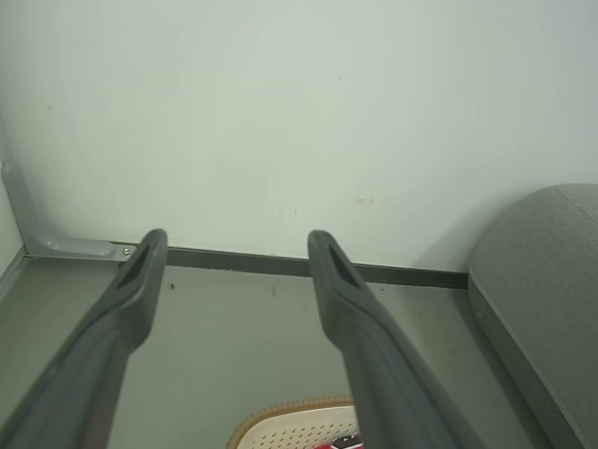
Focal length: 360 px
From the camera, how far is the point at (86, 52)? Tell me briefly. Approximately 47.0 cm.
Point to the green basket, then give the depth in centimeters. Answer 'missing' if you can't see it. missing
Point to the basket. Answer 'missing' if you can't see it. (281, 434)
The point at (393, 40) and the point at (306, 330): distance? Tell me briefly. approx 51.6 cm
